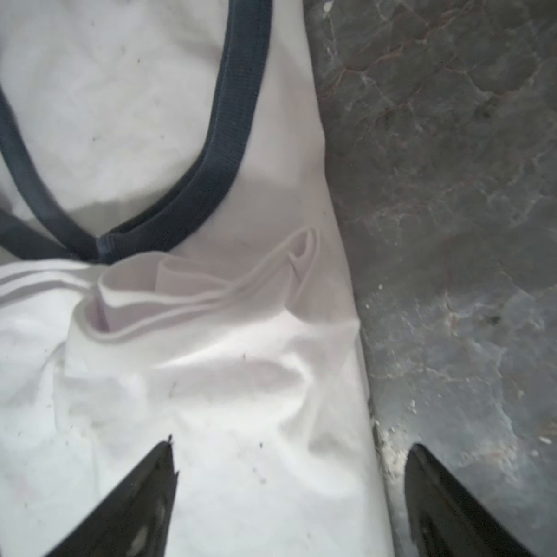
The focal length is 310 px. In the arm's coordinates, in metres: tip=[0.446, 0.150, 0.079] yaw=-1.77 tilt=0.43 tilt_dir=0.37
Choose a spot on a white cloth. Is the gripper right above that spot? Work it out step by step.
White cloth: at (247, 378)
Going straight down, the gripper lands at: (309, 398)
Offset right in the picture ≈ -0.026 m
Offset up in the picture ≈ 0.008 m
Picture right, in the arm's axes = (cos(yaw), sin(yaw)) = (cos(-1.77), sin(-1.77)) = (-0.198, -0.980)
Picture up, in the arm's axes = (-sin(yaw), cos(yaw)) = (0.980, -0.198)
Move = offset right · picture right + offset up · picture up = -0.026 · (-0.198, -0.980) + 0.008 · (0.980, -0.198) = (0.013, 0.024) m
Goal = tip + move = (0.446, 0.150) + (0.013, 0.024) = (0.459, 0.174) m
Length of the move = √(0.013² + 0.024²) = 0.027 m
Lined up (within 0.02 m)? 0.027 ≥ 0.02, so no
